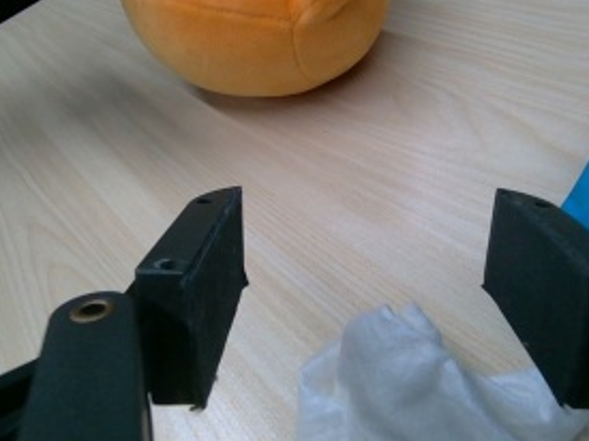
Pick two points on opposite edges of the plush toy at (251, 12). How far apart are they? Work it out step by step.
True size ≈ 12.6 cm
Edges: (127, 12), (386, 12)
Size in pixels = 386 - 127 = 259 px
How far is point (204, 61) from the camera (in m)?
0.22
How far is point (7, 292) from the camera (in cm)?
22.1
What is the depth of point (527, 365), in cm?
13.7
